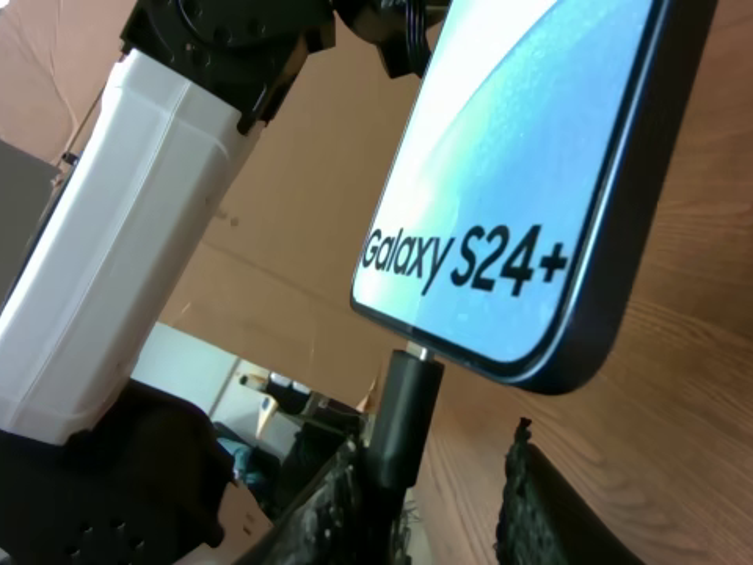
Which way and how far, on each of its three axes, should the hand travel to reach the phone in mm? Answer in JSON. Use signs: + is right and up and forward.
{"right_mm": 6, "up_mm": 45, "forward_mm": -11}

